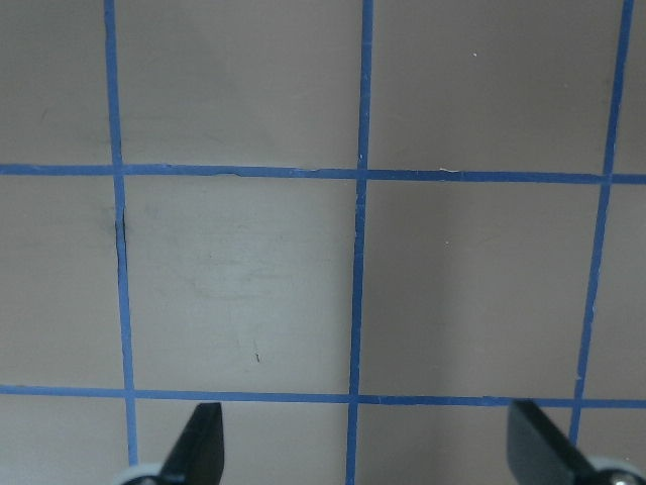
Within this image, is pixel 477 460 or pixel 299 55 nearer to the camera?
pixel 299 55

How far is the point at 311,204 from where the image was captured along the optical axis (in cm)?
46.7

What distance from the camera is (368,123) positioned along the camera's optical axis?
1.487ft

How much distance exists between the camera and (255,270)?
18.85 inches

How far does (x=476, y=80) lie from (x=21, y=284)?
502mm

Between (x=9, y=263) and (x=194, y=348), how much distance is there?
0.682 ft

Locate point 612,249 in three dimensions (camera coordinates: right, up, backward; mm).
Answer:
(289, -8, -473)

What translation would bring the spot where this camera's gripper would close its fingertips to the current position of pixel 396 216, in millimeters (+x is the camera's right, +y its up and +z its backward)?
(57, 83, -308)

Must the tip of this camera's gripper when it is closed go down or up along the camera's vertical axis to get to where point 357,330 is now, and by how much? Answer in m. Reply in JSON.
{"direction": "down", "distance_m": 0.035}

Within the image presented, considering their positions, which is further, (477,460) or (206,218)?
(477,460)

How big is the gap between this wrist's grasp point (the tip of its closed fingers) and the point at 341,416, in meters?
0.370

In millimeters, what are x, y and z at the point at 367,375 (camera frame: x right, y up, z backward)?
(43, -143, -498)

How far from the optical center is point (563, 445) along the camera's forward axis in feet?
0.382

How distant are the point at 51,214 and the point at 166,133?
0.144m

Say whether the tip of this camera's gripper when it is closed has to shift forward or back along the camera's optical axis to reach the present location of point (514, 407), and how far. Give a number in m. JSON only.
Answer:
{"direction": "back", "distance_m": 0.020}

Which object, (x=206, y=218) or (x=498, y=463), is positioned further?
(x=498, y=463)

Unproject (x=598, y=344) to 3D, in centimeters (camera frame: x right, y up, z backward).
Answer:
(28.5, -10.8, -49.0)

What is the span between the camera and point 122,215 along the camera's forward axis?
470 millimetres

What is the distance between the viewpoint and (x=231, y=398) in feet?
1.651

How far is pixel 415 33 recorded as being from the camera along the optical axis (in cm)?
43.9

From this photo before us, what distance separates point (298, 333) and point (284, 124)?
0.702 feet

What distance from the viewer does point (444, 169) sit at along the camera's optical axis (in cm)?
46.0

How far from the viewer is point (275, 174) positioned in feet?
1.515

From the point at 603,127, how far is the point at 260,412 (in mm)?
454

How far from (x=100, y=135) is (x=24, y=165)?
8.3cm
